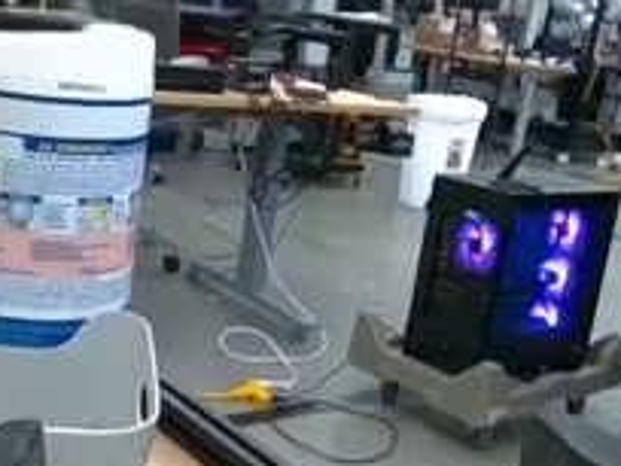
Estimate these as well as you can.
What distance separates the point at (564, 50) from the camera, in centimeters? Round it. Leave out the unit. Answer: 538
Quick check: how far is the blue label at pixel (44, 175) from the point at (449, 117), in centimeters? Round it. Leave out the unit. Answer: 396
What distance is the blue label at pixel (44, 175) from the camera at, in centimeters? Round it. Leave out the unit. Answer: 48
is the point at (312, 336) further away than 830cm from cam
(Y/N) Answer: N
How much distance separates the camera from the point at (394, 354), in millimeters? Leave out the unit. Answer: 2978
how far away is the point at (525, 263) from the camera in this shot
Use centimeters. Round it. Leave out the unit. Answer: 284
